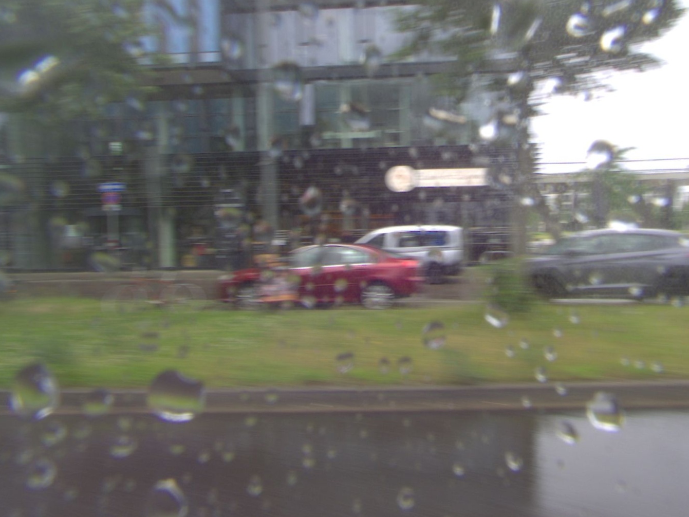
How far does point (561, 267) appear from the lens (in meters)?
9.86

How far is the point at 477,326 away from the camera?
24.1 ft

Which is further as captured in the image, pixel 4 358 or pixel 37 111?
pixel 37 111

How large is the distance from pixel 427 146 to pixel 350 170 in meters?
3.53

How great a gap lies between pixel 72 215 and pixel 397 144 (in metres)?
15.8

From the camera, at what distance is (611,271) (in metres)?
9.67

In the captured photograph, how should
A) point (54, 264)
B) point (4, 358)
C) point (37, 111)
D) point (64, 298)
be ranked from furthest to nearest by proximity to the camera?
point (54, 264), point (64, 298), point (37, 111), point (4, 358)

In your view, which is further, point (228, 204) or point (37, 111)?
point (228, 204)

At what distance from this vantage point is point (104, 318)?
373 inches

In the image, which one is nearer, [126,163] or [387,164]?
[387,164]

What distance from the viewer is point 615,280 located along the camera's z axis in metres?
9.69

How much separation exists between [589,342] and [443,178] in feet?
49.8

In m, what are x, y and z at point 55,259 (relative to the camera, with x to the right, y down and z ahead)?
(-13.21, 0.01, 24.81)

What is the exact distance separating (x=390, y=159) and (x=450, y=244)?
7.20 m

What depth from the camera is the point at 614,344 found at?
5882 mm

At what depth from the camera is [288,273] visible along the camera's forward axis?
9427 millimetres

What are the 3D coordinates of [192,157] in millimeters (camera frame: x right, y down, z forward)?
(-6649, -4352, 23221)

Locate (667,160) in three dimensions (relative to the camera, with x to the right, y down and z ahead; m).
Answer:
(28.24, -8.21, 41.28)

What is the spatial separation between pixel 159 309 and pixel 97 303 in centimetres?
304

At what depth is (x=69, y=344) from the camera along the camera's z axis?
6665 millimetres

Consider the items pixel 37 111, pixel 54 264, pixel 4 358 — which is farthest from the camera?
pixel 54 264

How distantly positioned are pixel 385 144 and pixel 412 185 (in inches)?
228

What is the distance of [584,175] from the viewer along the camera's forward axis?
37086 millimetres
